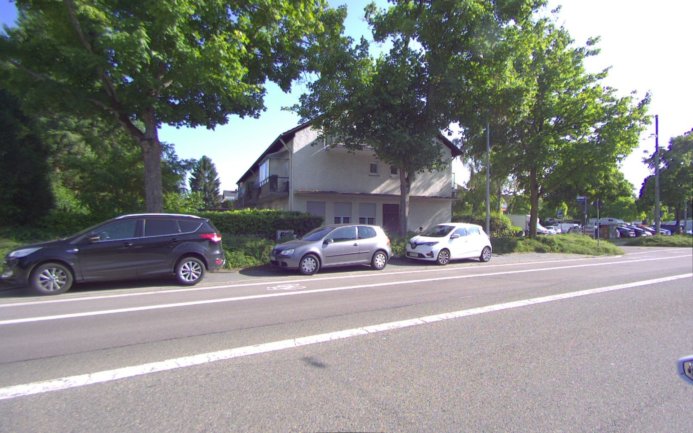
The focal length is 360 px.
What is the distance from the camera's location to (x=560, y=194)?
1378 inches

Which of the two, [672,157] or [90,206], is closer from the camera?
[90,206]

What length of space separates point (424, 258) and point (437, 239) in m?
1.37

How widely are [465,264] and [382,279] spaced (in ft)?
16.3

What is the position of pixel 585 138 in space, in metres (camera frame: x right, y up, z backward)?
(13.12, 4.34, -19.73)

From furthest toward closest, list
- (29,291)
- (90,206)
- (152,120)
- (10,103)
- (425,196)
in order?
(425,196) → (90,206) → (10,103) → (152,120) → (29,291)

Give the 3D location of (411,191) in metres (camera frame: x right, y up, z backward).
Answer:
(4.48, 1.89, -25.41)

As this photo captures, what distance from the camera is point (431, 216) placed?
2603 centimetres

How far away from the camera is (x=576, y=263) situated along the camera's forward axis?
12928mm

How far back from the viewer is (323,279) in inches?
355

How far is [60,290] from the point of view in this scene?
769 centimetres

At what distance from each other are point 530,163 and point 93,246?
1968 centimetres

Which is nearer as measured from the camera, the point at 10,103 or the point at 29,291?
the point at 29,291

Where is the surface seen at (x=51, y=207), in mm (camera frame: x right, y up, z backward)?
(-12126, 468, -14467)

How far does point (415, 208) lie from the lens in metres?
25.5

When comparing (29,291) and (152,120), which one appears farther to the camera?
(152,120)

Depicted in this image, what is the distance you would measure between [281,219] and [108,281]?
28.9 feet

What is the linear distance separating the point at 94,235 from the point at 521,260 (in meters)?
14.5

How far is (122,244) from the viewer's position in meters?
8.05

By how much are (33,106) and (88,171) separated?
3.64 meters

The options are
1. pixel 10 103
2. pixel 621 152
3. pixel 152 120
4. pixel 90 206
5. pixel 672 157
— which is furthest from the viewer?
pixel 672 157

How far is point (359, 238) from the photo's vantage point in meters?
11.4

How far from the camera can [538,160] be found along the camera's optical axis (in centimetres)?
2147
